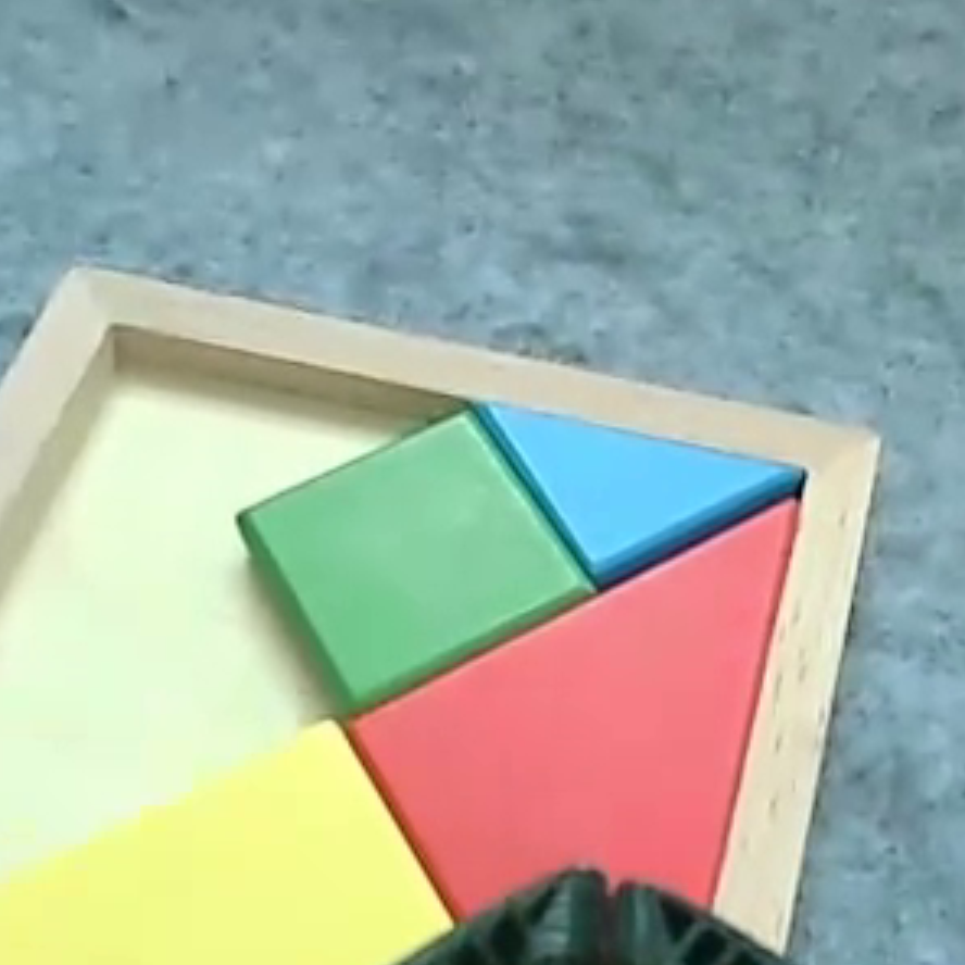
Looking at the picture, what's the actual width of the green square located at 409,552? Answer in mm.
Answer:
My estimate is 35 millimeters.
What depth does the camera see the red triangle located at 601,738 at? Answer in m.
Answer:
That's 0.181 meters.
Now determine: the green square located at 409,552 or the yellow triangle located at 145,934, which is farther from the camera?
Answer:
The green square is the more distant one.
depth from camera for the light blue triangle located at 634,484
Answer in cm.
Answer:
The depth is 20.0 centimeters.
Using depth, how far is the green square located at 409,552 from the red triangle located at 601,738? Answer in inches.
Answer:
My estimate is 1.4 inches.
